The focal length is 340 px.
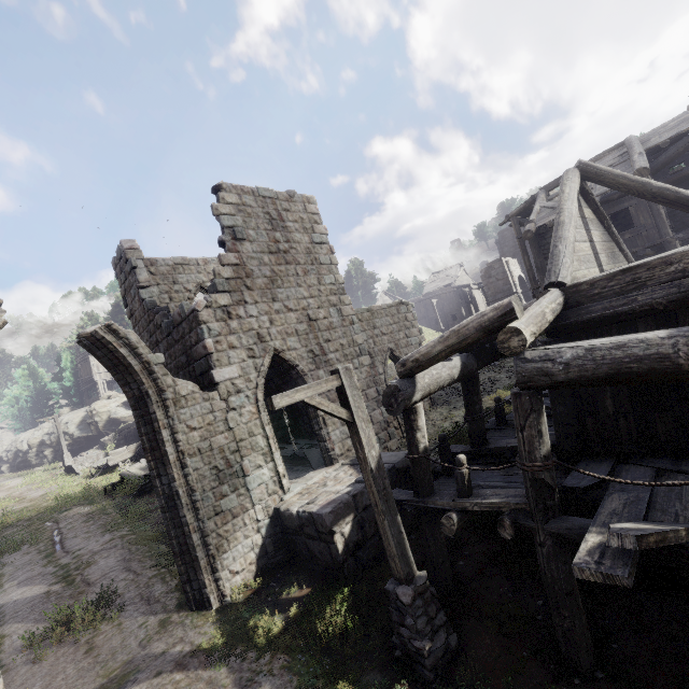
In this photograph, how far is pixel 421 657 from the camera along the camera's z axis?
5176mm

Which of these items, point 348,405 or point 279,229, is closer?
point 348,405

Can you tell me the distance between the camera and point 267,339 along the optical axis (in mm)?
10547

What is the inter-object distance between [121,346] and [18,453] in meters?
47.3

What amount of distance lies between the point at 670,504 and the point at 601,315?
113 inches

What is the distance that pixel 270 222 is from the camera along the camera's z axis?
39.0 feet

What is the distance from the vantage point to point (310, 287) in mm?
12305

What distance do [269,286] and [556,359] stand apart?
341 inches

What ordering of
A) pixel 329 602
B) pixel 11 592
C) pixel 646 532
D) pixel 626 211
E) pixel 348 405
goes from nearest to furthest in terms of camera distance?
1. pixel 646 532
2. pixel 348 405
3. pixel 329 602
4. pixel 11 592
5. pixel 626 211

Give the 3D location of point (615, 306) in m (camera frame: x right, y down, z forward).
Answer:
(4.42, -0.62, 5.62)

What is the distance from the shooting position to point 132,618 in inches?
314

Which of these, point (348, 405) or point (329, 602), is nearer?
point (348, 405)

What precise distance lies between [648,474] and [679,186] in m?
20.2

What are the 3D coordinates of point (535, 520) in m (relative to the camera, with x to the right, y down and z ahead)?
(2.70, 2.49, 4.87)

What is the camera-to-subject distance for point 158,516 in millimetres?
14023

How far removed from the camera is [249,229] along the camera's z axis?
11.2m

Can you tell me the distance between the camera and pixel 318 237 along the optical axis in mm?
13164

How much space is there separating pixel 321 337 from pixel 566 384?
8.46 m

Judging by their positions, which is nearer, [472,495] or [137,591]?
[472,495]

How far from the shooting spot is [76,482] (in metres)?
22.8

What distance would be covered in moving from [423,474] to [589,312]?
410 cm

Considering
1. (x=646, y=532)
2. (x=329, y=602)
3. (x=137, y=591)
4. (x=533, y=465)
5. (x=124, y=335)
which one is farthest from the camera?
(x=137, y=591)

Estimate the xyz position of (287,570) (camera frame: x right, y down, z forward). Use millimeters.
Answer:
(-1406, 5611, 8570)
